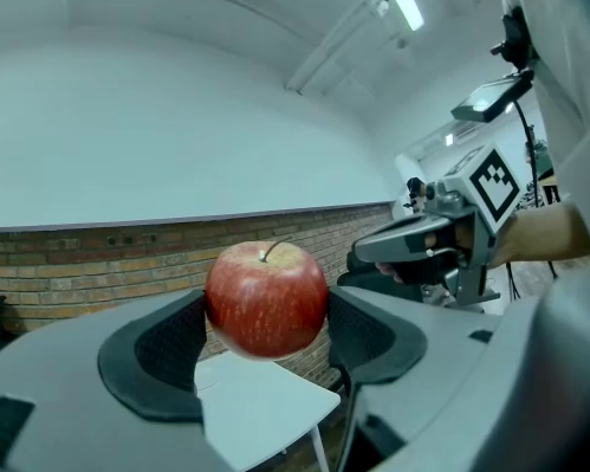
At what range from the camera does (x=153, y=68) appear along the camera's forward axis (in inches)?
22.51

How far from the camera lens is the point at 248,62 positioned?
1148 mm

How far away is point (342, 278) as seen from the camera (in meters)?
1.184

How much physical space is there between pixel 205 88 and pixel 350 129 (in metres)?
1.923

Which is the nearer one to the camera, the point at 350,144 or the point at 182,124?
the point at 182,124

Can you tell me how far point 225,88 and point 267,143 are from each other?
52.9cm

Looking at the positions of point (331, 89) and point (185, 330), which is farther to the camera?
point (331, 89)

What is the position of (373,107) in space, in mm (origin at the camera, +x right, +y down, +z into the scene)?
(1357, -2048, 2397)

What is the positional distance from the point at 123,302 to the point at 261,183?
0.895m

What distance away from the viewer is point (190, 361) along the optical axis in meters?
0.069

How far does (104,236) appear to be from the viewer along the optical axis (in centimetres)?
51.1

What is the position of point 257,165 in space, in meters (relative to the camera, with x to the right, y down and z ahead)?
(-0.216, -0.413, 0.964)

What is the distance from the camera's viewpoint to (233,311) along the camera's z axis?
7.6 centimetres

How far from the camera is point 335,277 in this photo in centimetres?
140.4

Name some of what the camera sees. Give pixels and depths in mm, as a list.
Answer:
- apple (266, 301): 77 mm

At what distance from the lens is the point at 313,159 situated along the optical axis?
1355 millimetres

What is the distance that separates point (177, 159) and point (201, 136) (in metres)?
0.201

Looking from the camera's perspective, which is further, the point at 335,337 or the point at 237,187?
the point at 237,187
